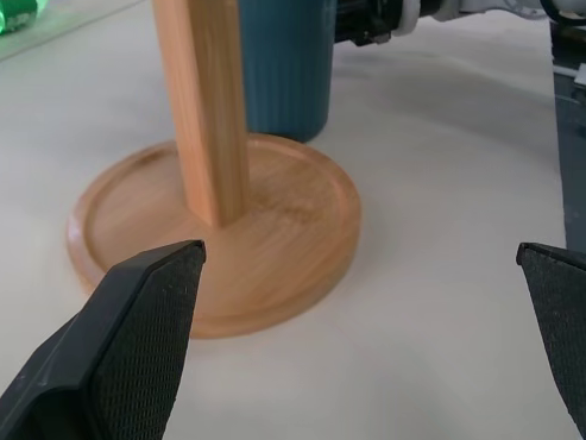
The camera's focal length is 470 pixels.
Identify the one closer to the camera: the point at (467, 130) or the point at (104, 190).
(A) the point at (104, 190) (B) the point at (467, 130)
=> A
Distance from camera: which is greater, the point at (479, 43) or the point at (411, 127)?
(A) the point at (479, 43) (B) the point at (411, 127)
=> A
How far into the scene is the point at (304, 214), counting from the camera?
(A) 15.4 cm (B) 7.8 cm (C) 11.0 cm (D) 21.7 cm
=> D
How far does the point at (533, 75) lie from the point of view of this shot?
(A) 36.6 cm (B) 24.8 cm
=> A
